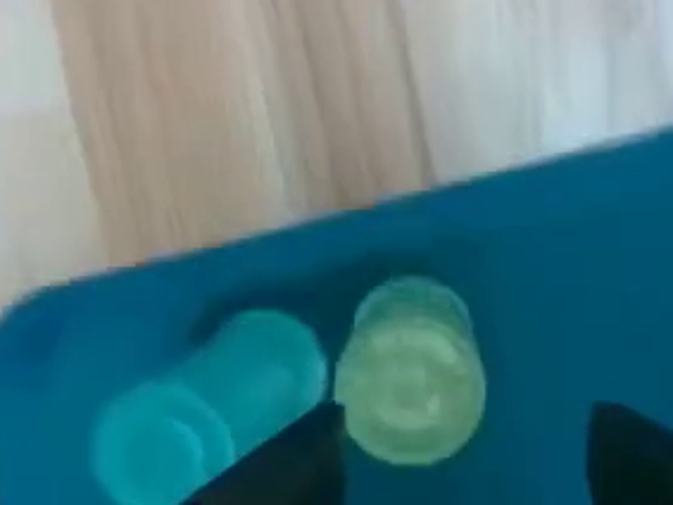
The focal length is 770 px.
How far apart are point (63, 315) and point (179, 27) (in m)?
0.085

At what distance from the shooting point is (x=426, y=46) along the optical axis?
0.562 ft

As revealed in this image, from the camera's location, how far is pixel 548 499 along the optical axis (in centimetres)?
17.2

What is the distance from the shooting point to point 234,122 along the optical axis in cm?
17.8

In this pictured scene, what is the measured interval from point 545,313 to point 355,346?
0.231 ft

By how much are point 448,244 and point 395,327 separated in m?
0.062

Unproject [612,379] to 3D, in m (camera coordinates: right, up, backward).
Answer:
(0.062, -0.029, -0.169)

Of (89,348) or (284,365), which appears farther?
(284,365)

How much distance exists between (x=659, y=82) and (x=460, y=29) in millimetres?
45

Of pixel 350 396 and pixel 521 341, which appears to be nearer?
pixel 350 396

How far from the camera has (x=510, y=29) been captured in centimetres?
16.9

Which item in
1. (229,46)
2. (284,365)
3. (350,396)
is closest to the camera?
(350,396)

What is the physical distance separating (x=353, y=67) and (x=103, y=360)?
87 mm

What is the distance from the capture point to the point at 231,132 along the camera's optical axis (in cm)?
17.8

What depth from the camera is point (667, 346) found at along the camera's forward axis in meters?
0.167

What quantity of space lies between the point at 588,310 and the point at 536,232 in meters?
0.021

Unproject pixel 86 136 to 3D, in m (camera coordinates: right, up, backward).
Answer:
(-0.056, 0.026, -0.183)

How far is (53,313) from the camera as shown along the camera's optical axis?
0.383 ft

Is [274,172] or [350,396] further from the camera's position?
[274,172]

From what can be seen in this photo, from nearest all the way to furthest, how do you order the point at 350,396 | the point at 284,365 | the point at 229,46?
the point at 350,396, the point at 284,365, the point at 229,46

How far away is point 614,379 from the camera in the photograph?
169 millimetres

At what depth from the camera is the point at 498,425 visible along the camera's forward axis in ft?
0.568

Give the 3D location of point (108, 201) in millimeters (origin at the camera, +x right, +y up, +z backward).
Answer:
(-52, 11, -183)
